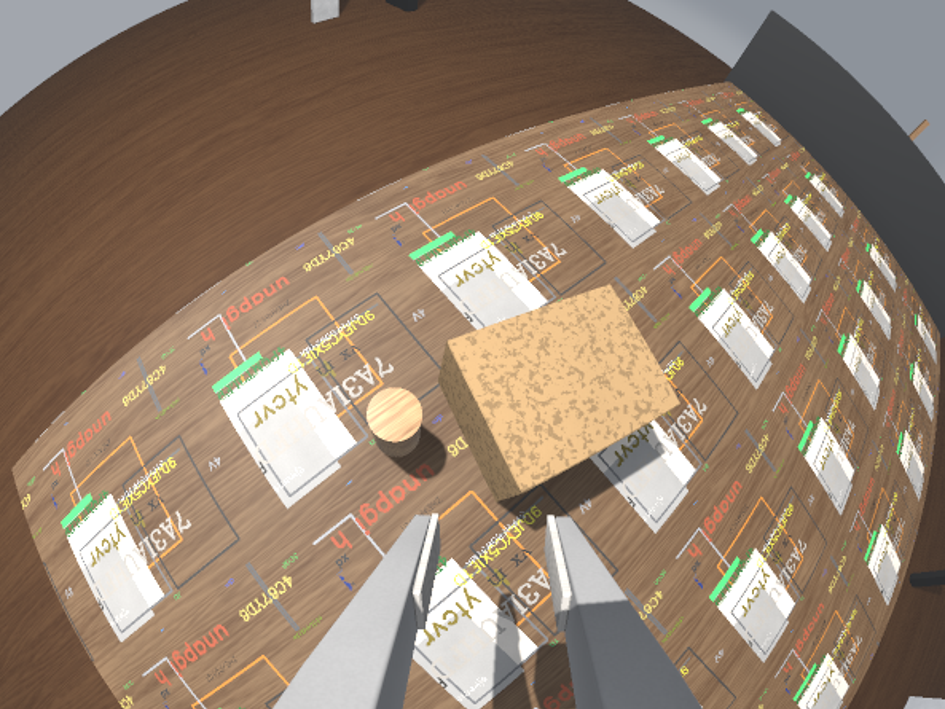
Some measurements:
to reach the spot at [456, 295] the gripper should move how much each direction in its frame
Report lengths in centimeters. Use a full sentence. The fingertips need to go 2.9 cm to the left, 6.1 cm up and 20.7 cm forward.
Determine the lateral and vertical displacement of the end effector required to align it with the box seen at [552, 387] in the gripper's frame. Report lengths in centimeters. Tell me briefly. Approximately 3.1 cm to the right and 1.6 cm up.
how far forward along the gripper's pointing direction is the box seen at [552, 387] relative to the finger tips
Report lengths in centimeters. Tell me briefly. Around 11.1 cm to go.
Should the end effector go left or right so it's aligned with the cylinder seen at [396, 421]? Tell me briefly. It's left for the cylinder seen at [396, 421].
